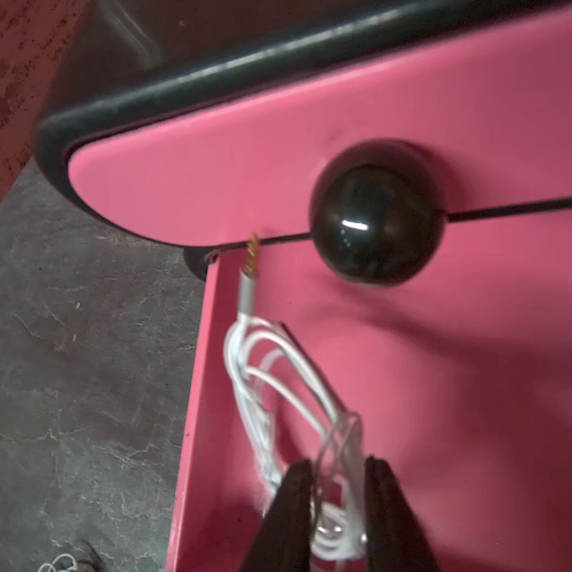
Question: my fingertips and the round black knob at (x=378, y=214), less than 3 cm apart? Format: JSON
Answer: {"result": false}

